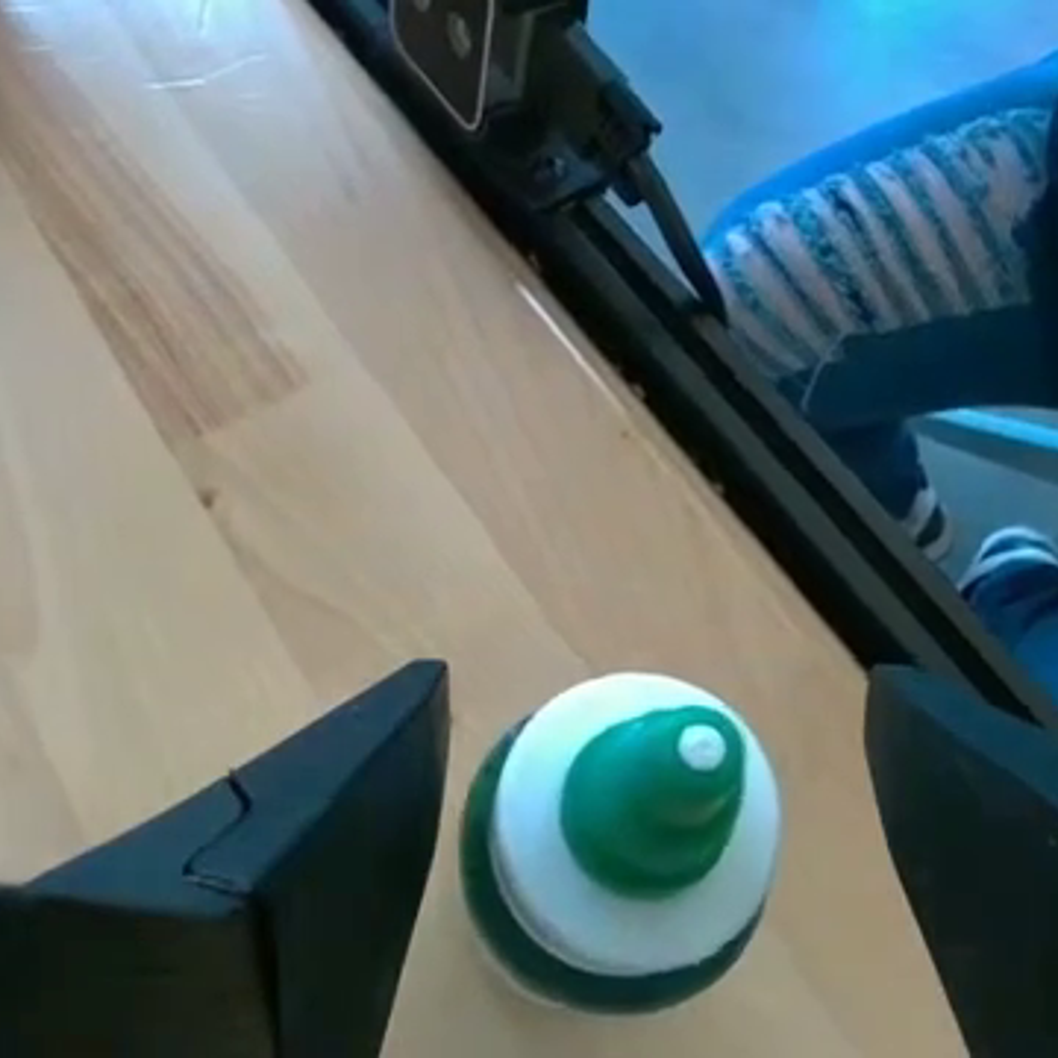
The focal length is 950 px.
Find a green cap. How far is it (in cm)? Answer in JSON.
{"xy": [630, 839], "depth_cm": 8.1}
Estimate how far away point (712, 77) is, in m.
1.430
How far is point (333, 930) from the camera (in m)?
0.071
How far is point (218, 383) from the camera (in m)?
0.216
